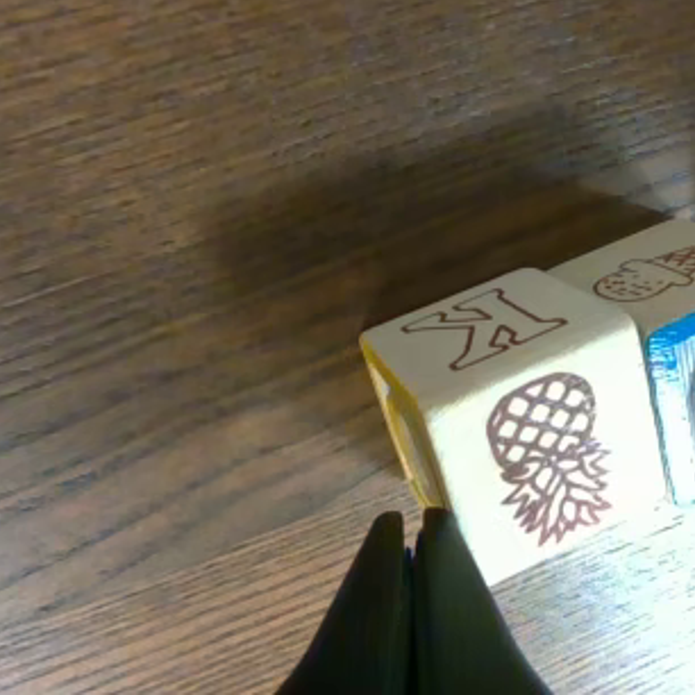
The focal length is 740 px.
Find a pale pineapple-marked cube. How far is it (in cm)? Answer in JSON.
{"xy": [505, 369], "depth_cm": 9.1}
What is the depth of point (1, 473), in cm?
10.2
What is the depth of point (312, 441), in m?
0.12
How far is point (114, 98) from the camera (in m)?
0.10
